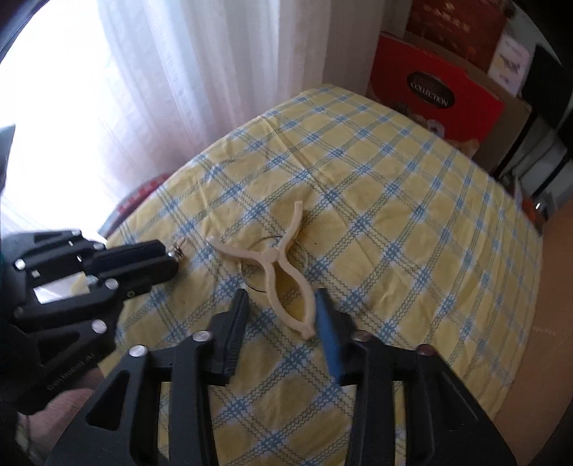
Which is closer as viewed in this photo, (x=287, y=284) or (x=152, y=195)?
(x=287, y=284)

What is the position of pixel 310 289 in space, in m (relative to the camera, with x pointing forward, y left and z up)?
(0.125, -0.017, -0.030)

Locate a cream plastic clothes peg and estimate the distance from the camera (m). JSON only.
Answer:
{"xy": [282, 265], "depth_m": 0.130}

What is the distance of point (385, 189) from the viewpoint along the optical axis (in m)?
0.160

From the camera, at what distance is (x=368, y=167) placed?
172 millimetres

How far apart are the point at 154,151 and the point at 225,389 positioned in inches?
15.12

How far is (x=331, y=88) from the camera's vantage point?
242 mm

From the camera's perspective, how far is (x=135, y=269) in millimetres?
105

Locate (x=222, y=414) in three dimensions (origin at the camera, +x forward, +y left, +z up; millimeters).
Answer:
(95, 34, -103)

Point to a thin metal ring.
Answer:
(256,283)

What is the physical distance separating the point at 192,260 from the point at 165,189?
0.079 meters

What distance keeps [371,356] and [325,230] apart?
0.093m

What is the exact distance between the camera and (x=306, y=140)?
0.622 feet

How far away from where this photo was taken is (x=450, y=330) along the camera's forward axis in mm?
108

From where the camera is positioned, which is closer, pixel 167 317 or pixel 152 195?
pixel 167 317

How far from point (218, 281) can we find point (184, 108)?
290 millimetres

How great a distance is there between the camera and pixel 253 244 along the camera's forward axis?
0.472ft

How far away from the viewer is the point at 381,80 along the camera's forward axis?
377 mm

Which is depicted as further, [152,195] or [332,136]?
[332,136]
